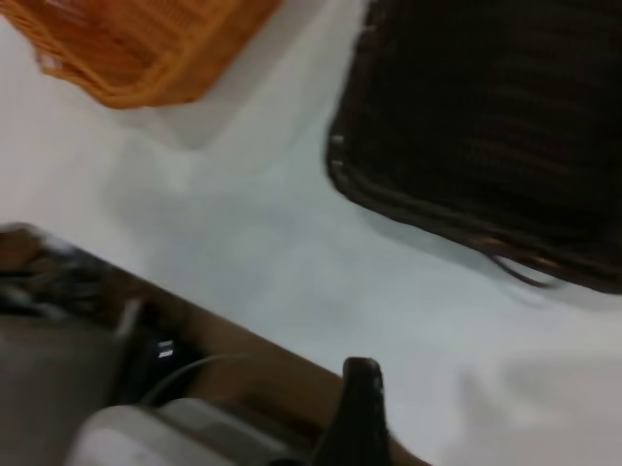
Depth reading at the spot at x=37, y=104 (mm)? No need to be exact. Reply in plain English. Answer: Somewhere near 547 millimeters.
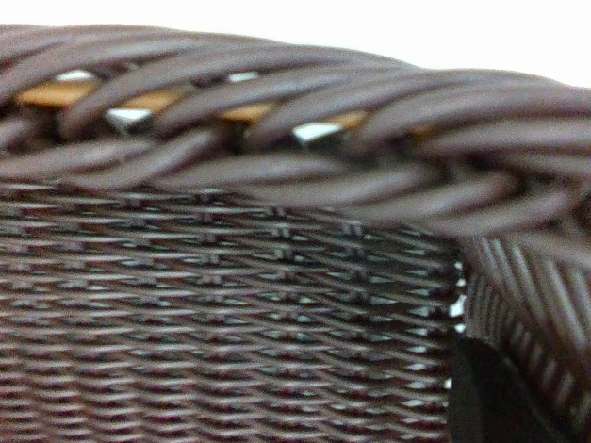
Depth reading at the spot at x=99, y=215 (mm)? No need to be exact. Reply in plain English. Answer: Somewhere near 155 millimeters.
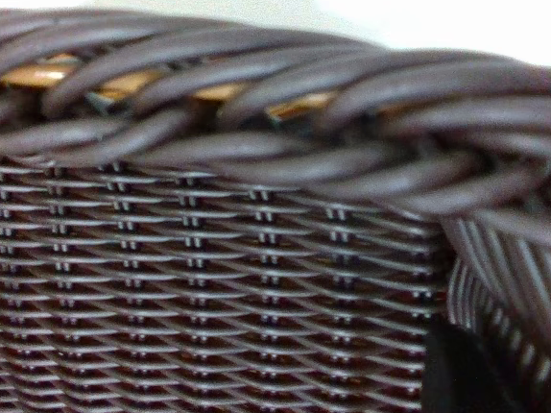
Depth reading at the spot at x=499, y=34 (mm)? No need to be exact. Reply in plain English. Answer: Somewhere near 189 millimeters.
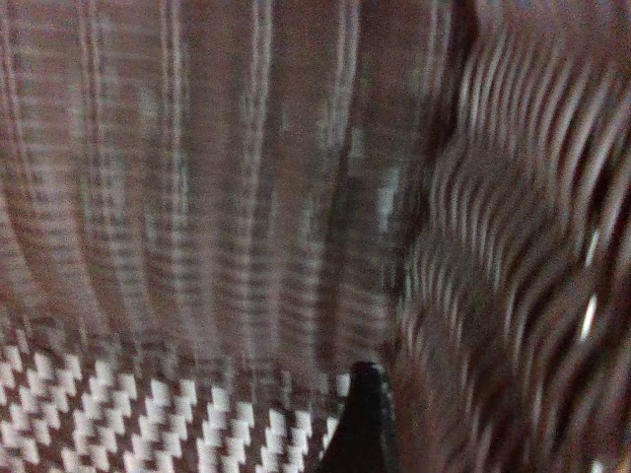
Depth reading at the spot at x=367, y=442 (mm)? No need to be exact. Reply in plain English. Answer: Somewhere near 94 millimeters.
